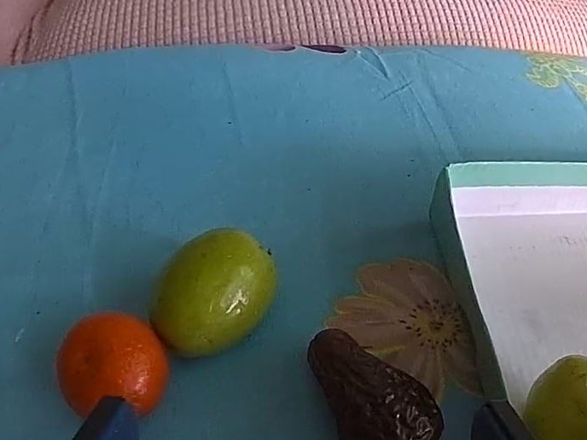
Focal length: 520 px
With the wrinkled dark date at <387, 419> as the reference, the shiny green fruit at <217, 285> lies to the left in the picture.
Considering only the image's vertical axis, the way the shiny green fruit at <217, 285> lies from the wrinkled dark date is up.
